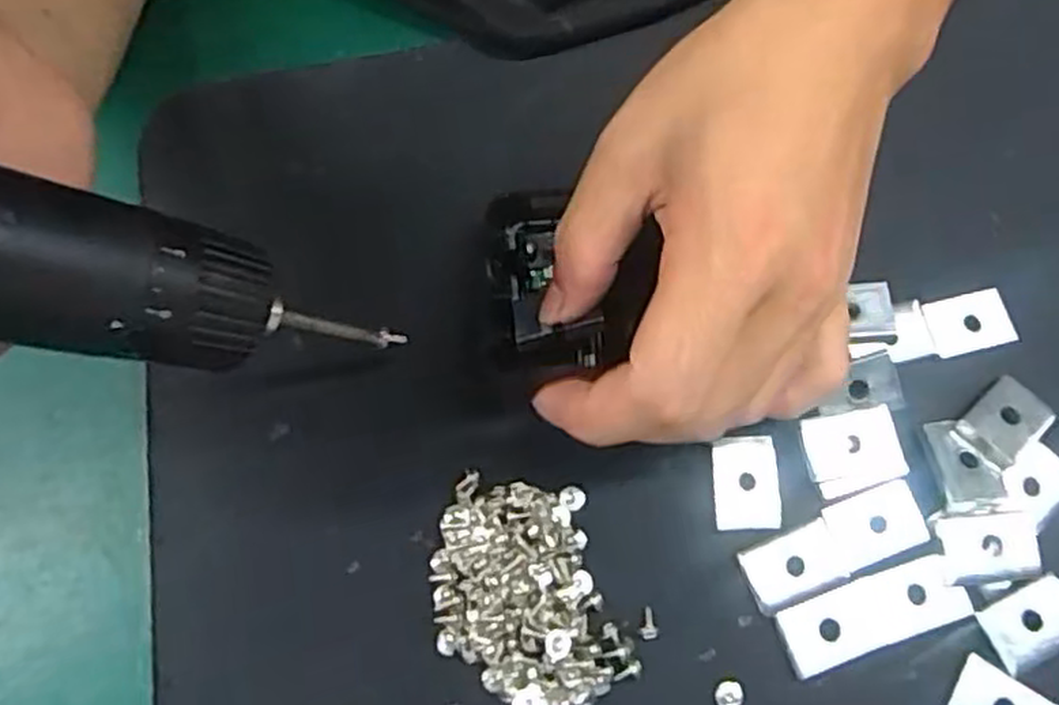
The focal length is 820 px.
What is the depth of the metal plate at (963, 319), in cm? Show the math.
Opposite edges: (928, 335), (1009, 314)
Actual span ≈ 2.7 cm
Apparent span = √((1009 − 928)² + (335 − 314)²) = 84 px
Depth = focal length × actual span ÷ apparent span = 820 × 2.7 ÷ 84 = 26.4 cm
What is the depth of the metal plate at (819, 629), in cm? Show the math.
Opposite edges: (777, 629), (872, 591)
Actual span ≈ 3.0 cm
Apparent span = √((872 − 777)² + (629 − 591)²) = 102 px
Depth = focal length × actual span ÷ apparent span = 820 × 3.0 ÷ 102 = 24.1 cm
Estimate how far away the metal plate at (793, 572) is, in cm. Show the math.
Opposite edges: (749, 589), (839, 548)
Actual span ≈ 2.9 cm
Apparent span = √((839 − 749)² + (589 − 548)²) = 99 px
Depth = focal length × actual span ÷ apparent span = 820 × 2.9 ÷ 99 = 24.0 cm
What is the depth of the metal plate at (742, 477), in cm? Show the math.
Opposite edges: (746, 435), (746, 532)
Actual span ≈ 3.0 cm
Apparent span = 532 − 435 = 97 px
Depth = focal length × actual span ÷ apparent span = 820 × 3.0 ÷ 97 = 25.4 cm
